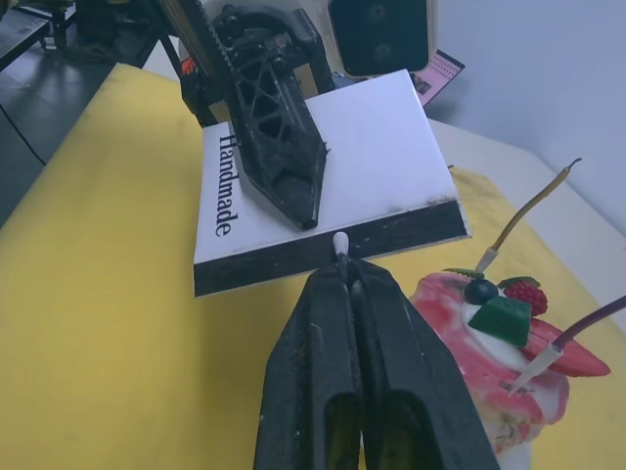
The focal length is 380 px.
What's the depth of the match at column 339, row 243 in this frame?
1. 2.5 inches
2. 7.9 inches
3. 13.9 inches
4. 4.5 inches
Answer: 4
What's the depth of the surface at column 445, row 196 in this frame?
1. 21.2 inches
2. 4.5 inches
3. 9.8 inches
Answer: 2
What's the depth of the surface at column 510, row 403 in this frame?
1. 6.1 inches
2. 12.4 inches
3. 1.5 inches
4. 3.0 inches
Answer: 1
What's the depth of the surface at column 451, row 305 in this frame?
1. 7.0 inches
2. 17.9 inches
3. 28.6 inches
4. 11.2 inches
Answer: 1
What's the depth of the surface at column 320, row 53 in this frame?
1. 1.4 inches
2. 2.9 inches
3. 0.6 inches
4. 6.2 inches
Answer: 4
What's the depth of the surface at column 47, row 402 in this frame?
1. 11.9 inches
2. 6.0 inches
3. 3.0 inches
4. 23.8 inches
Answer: 2
